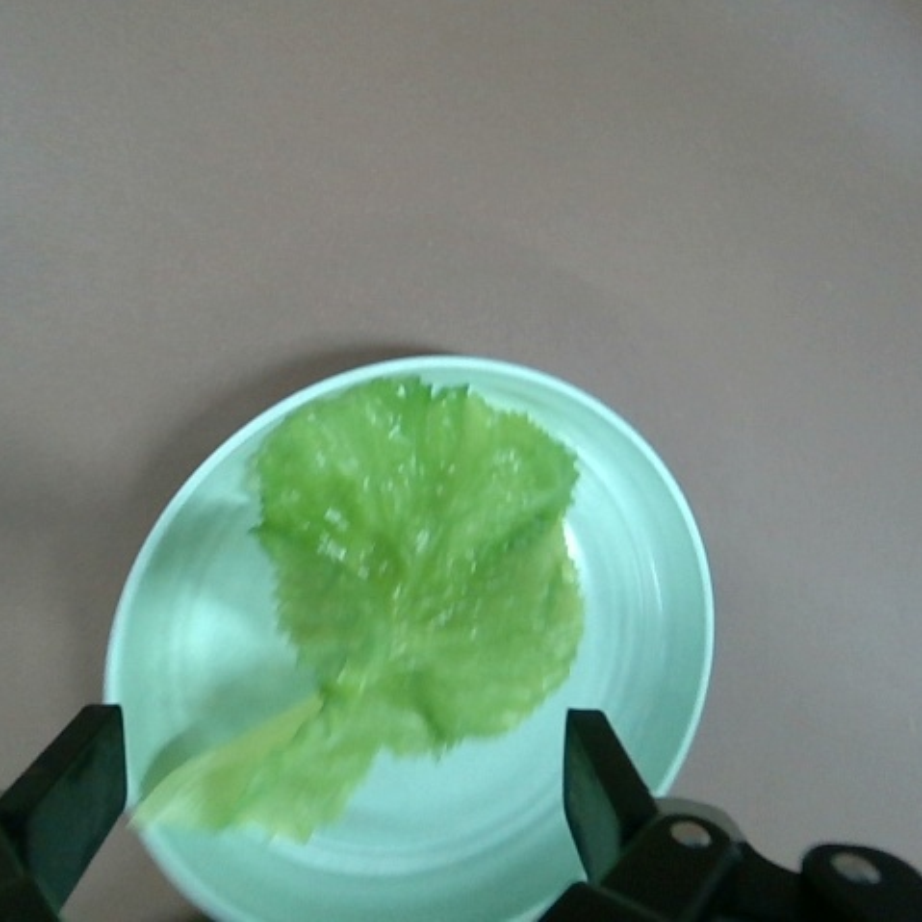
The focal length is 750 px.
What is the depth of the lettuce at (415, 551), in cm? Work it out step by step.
True span ≈ 14.4 cm
Edge pixels: (329, 820), (468, 390)
Apparent span = √((468 - 329)² + (820 - 390)²) = 452 px
Depth = focal length × true span / apparent span = 750 × 14.4 / 452 = 23.9 cm
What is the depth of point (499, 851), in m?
0.264
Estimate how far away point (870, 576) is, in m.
0.300
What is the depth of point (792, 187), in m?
0.268
